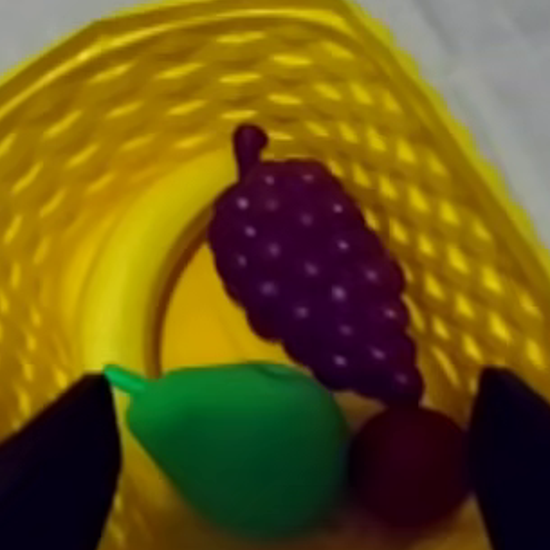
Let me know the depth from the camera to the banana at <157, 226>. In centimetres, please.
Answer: Roughly 27.6 cm.
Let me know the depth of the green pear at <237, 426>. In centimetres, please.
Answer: Roughly 23.1 cm.
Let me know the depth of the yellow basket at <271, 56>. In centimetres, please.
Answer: Roughly 27.3 cm.
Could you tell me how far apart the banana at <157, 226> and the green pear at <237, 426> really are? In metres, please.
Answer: Straight line: 0.090 m.
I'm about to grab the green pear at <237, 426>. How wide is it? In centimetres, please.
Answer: 6.9 cm wide.
